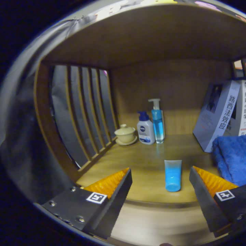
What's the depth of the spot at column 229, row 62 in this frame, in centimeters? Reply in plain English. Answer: The spot at column 229, row 62 is at a depth of 22.5 centimeters.
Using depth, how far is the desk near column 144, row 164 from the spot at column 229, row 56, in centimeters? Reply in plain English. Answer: The actual distance between the desk near column 144, row 164 and the spot at column 229, row 56 is close to 52.3 centimeters.
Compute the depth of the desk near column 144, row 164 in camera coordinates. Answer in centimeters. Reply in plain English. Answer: Measured from the camera, the desk near column 144, row 164 is 30.1 centimeters away.
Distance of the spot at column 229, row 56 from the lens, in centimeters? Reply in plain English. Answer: Relative to the camera, the spot at column 229, row 56 sits at a depth of 18.2 centimeters.
